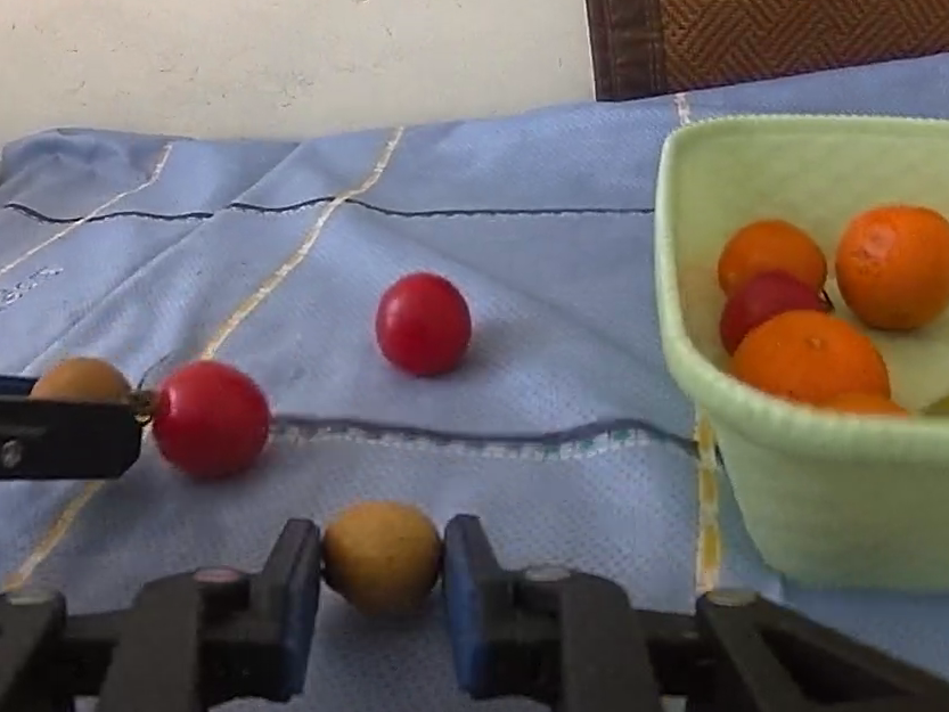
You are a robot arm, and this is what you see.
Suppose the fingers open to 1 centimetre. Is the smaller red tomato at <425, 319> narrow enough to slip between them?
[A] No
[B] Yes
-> [A] No
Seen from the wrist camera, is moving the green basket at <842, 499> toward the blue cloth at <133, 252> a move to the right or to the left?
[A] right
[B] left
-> [B] left
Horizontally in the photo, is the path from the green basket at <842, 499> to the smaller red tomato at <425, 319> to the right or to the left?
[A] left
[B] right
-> [A] left
